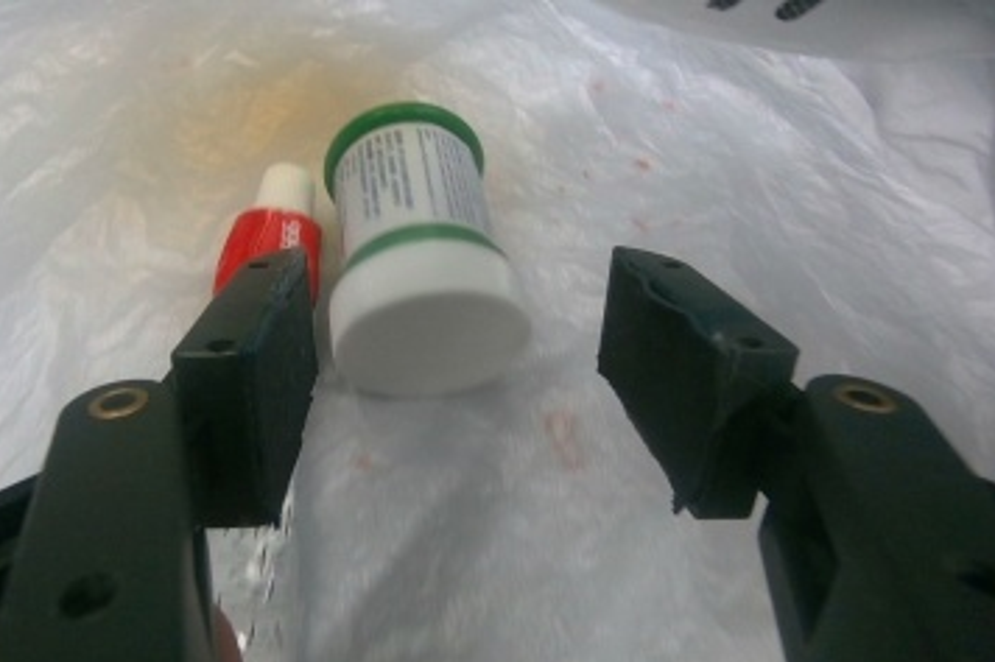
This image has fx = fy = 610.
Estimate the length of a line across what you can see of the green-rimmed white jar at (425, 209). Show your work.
True span ≈ 6.6 cm
Endpoints: (422, 103), (432, 393)
Apparent span = √((432 - 422)² + (393 - 103)²) = 290 px
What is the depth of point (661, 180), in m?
0.19
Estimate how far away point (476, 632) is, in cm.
11.3
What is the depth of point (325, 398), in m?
0.13
